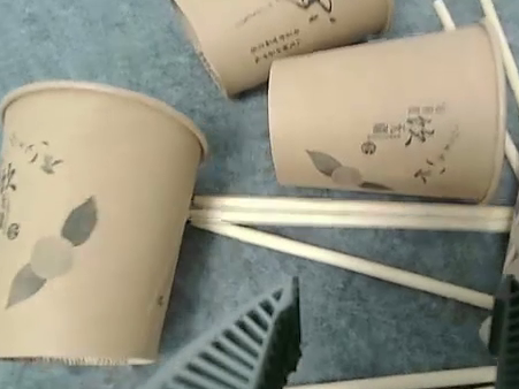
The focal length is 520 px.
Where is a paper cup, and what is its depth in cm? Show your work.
Location: (86, 223)
Endpoints: (86, 362), (105, 86)
Size in pixels = √((105 − 86)² + (362 − 86)²) = 277 px
Real size ≈ 7.9 cm
Distance from the camera = focal length × real size ÷ size in pixels = 520 × 7.9 ÷ 277 = 14.8 cm
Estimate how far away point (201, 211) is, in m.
0.192
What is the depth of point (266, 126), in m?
0.211
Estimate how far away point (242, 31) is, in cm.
18.6
